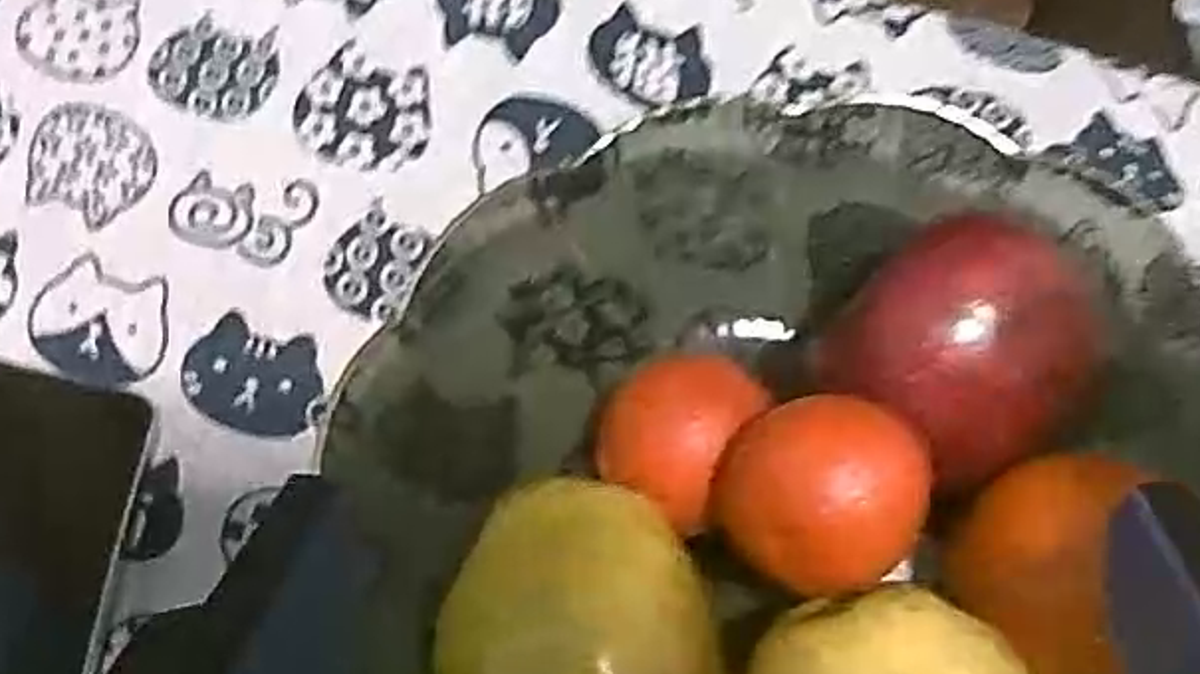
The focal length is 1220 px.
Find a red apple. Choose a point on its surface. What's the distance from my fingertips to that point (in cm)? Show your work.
Where the fingertips would meet: at (729, 488), depth ~ 13.1 cm
Red apple: at (970, 351), depth ~ 27.5 cm
Ahead = object depth - fingertip depth = 27.5 - 13.1 = 14.4 cm
Right of the fingertips ~ 5.5 cm
Down from the fingertips ~ 0.7 cm
Straight-line distance = sqrt(ahead**2 + right**2 + down**2) = sqrt(14.4**2 + 5.5**2 + 0.7**2) = 15.4 cm
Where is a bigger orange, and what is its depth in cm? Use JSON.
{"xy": [1040, 579], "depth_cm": 25.6}
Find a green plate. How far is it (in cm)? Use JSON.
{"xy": [544, 262], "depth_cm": 33.9}
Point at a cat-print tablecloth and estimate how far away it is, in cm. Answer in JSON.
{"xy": [48, 104], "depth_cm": 32.9}
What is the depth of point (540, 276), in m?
0.34
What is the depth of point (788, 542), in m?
0.25
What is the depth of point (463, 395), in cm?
31.6
